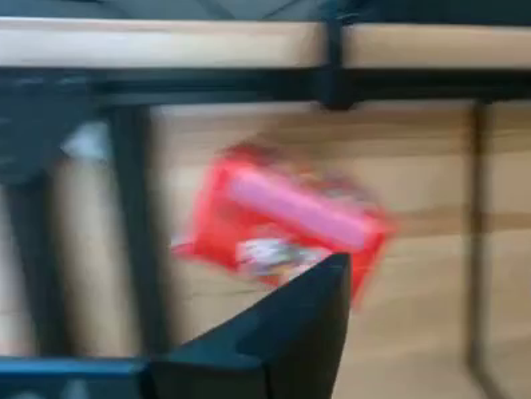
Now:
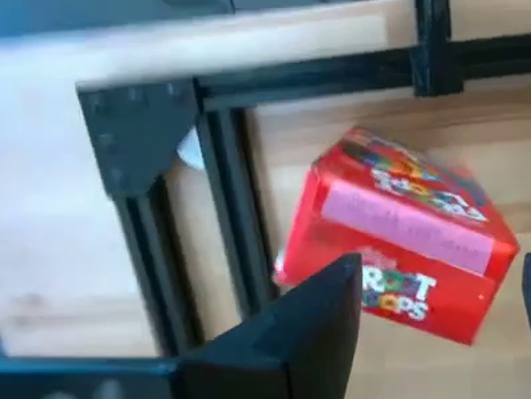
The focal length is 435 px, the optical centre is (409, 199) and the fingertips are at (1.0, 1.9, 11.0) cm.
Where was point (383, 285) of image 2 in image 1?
[278, 257]
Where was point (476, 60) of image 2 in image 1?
[372, 85]
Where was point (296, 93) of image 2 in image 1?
[197, 98]
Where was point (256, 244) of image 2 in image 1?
[146, 230]
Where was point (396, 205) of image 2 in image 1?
[295, 194]
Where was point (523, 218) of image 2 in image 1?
[407, 225]
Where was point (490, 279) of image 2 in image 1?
[370, 253]
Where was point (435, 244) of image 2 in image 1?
[326, 225]
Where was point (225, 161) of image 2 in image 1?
[121, 153]
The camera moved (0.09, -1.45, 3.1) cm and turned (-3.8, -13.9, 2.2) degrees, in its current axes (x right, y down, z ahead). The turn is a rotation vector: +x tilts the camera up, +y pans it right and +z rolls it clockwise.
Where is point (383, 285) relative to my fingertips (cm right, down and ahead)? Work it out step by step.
In image 1: (278, 257)
Lens distortion: small
Without the rotation = (278, 257) rotated by (3.8, 13.9, -2.2) degrees = (389, 229)
Parallax in y = 229 - 285 = -56 px
Pixels from centre = 229 - 199 = 30 px
Depth = (focal length * move down - pixels from centre * move ahead) / parallax = (435 * (-1.45) - 30 * 3.1) / (-56) = (-630.75 - 93) / (-56) = -723.75 / (-56) = 12.9 cm
Right of the camera = (x - centre x) * depth / focal length = (383 - 409) * 12.9 / 435 = -0.8 cm
Down from the camera = (y - centre y) * depth / focal length = (285 - 199) * 12.9 / 435 = 2.6 cm
From the fingertips = (right, down, depth) - fingertips = (-0.8, 2.6, 12.9) - (1.0, 1.9, 11.0) = (-1.8, 0.7, 1.9) cm
Would closing now pinch that exact spot? no
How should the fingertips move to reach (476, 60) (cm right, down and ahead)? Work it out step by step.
In image 1: (372, 85)
Lens distortion: small
Without the rotation = (372, 85) rotated by (3.8, 13.9, -2.2) degrees = (473, 52)
Parallax in y = 52 - 60 = -8 px, too small to triangulate
Estimated depth: about 22.1 cm
Right of the camera = (x - centre x) * depth / focal length = (476 - 409) * 22.1 / 435 = 3.4 cm
Down from the camera = (y - centre y) * depth / focal length = (60 - 199) * 22.1 / 435 = -7.1 cm
From the fingertips = (right, down, depth) - fingertips = (3.4, -7.1, 22.1) - (1.0, 1.9, 11.0) = (2.4, -9.0, 11.1) cm
Would closing now pinch that exact spot? no
